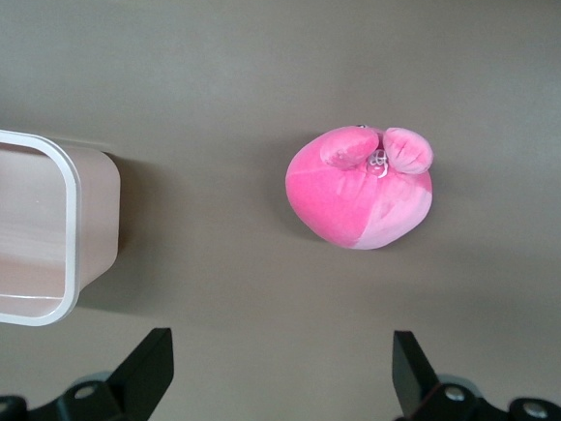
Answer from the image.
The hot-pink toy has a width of 17.9 cm.
